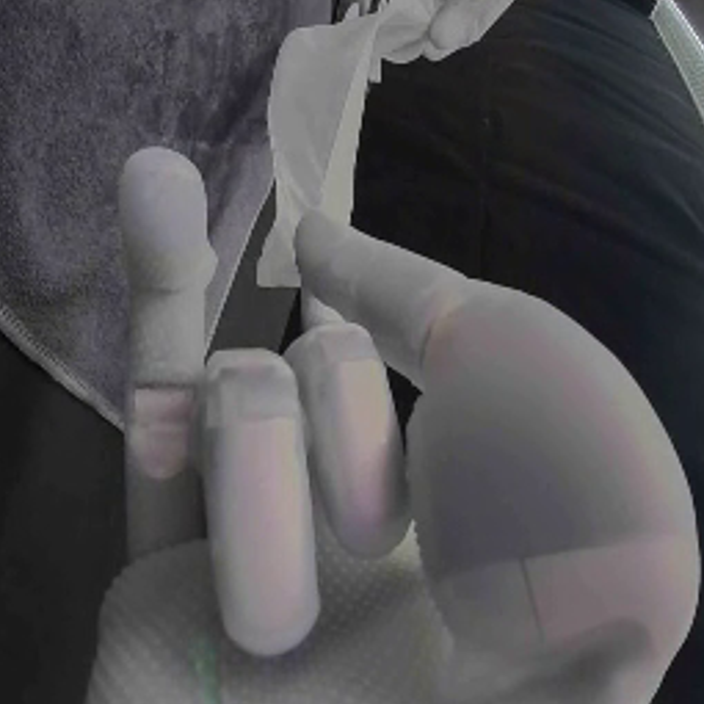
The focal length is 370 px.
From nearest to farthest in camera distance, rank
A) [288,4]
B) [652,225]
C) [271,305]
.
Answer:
[288,4] → [271,305] → [652,225]

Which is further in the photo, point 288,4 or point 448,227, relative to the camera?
point 448,227

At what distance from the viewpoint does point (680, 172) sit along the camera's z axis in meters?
1.08

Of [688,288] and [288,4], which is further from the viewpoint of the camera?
[688,288]

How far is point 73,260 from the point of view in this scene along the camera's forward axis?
110mm

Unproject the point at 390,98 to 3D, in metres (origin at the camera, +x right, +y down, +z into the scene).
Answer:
(0.118, -0.694, 1.143)

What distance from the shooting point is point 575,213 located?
1006 mm

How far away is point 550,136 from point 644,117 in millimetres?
633

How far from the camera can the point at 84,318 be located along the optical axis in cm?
12.1

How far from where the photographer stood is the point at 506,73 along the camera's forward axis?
3.966ft

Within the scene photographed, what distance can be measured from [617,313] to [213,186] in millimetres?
1109

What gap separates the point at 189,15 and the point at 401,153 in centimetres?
103.6

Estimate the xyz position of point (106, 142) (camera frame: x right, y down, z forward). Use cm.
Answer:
(-9.1, -5.8, 11.1)

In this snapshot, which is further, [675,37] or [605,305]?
[675,37]

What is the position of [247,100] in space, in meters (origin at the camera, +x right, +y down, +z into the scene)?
(-0.067, -0.120, 0.202)

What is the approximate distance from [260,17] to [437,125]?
3.521 feet

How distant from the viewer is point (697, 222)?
100.7cm

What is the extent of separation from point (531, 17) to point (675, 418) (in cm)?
159.3

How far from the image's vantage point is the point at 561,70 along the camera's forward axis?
124.1cm

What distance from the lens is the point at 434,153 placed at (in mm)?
1069

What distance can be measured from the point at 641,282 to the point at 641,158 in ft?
1.74

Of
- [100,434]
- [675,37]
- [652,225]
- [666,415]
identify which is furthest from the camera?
[675,37]

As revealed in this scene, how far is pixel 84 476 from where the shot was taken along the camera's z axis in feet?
0.44
